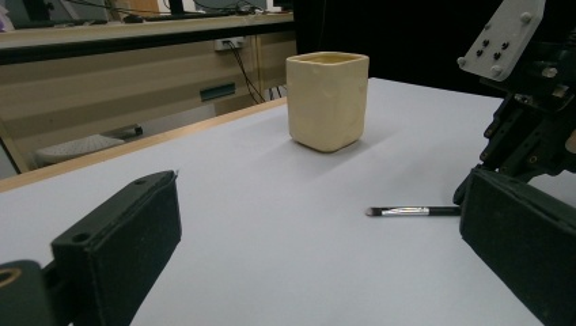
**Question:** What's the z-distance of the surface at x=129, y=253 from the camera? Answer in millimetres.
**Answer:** 66 millimetres

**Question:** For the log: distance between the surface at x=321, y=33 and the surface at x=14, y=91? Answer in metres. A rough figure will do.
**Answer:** 1.28 metres

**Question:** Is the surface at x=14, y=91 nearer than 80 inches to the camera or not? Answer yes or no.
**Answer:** yes

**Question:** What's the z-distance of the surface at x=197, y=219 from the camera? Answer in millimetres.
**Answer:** 268 millimetres

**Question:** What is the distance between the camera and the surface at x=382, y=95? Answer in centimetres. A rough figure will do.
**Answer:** 59 centimetres

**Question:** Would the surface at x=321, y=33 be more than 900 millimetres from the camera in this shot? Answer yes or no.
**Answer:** yes

